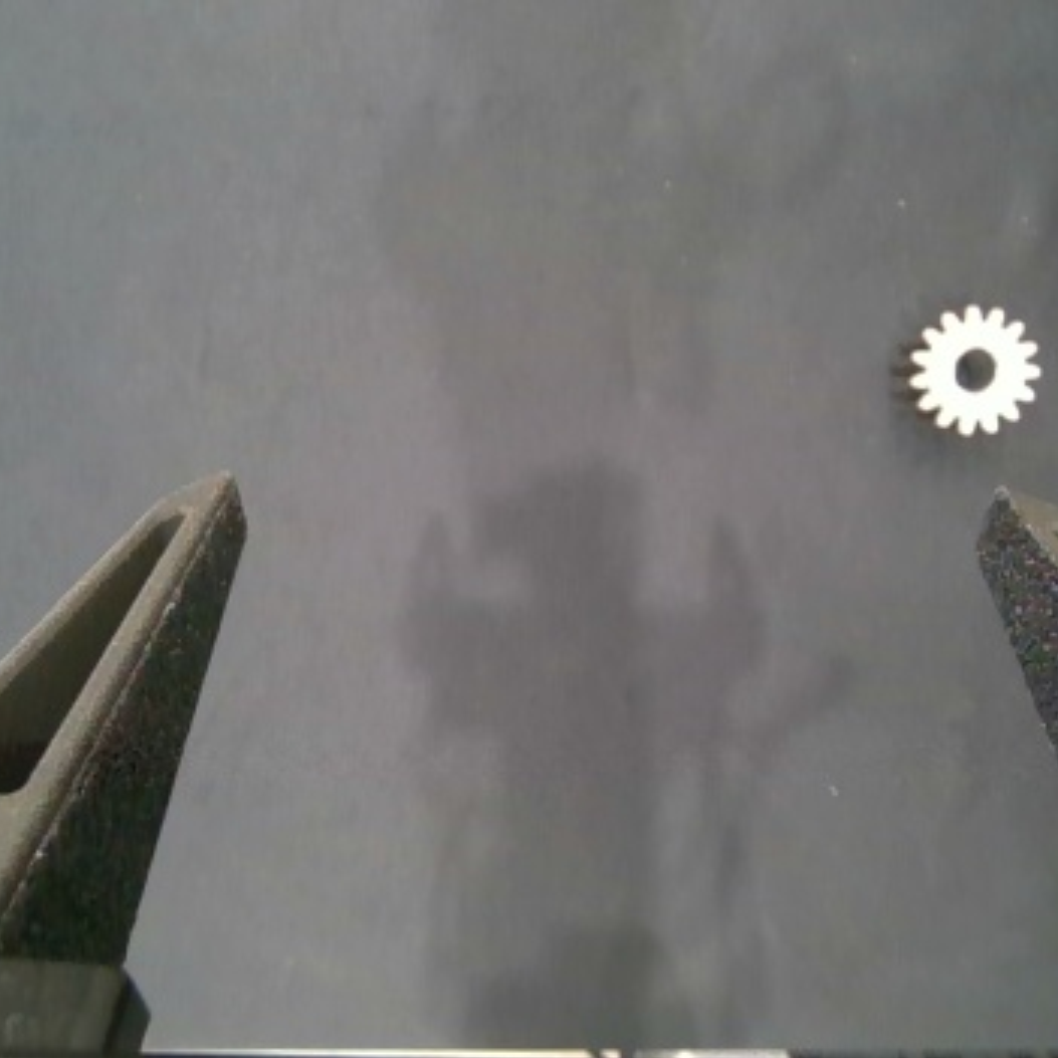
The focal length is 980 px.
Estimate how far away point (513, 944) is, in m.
0.383
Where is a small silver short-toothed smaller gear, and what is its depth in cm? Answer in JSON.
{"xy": [975, 342], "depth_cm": 32.8}
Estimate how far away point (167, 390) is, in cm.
37.0
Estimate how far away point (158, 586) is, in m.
0.099
